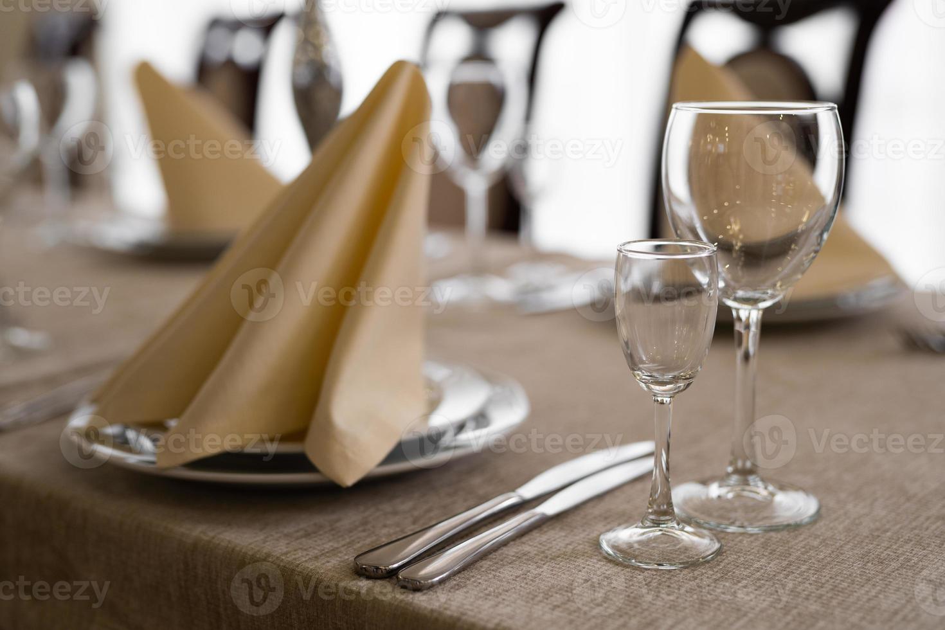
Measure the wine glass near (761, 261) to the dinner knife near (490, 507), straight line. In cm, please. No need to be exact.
16 cm
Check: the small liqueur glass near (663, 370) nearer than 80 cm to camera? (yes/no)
yes
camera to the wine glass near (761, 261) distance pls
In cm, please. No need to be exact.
66 cm
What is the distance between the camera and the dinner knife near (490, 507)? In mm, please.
665 mm
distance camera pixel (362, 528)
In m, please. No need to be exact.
0.67 m
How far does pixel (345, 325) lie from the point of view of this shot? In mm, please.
711 mm
